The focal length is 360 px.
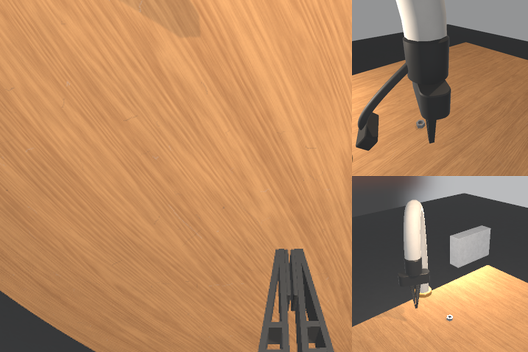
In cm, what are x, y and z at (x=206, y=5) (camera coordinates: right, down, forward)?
(1.1, -8.0, 15.9)

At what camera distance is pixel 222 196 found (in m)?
0.24

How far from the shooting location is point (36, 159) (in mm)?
245

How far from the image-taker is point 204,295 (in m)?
0.33

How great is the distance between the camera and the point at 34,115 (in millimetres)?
220

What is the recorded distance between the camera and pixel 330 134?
191 mm

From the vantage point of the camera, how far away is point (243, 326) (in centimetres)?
36.2

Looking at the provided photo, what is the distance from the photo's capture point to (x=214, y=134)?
8.15 inches

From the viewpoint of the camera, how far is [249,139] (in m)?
0.20

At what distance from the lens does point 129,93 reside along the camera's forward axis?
0.20 meters

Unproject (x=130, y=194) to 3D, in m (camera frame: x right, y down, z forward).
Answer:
(-0.032, 0.013, 0.252)
